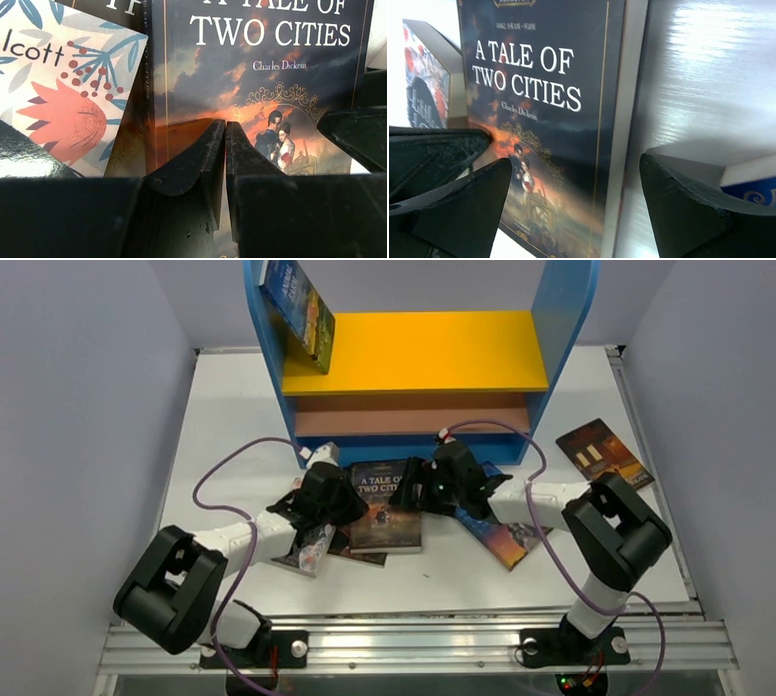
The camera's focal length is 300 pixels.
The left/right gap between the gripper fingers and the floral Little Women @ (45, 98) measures 0.062 metres left.
